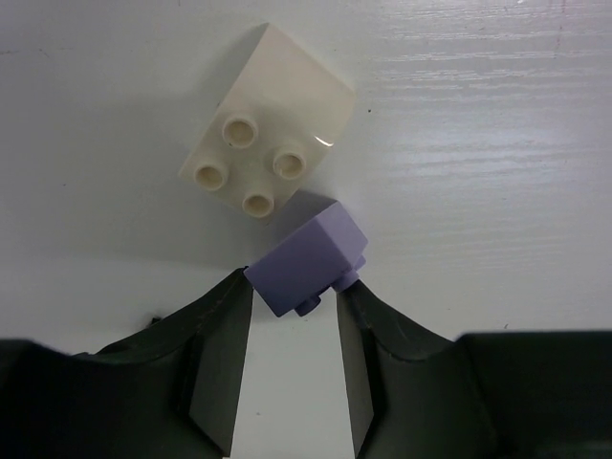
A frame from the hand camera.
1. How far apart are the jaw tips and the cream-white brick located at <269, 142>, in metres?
0.062 metres
